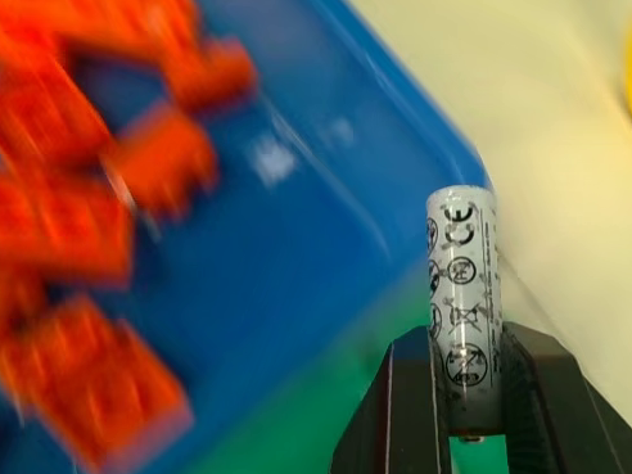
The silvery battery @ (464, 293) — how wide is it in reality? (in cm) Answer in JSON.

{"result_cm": 1.3}

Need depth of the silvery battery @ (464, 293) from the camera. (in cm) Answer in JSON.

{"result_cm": 9.3}

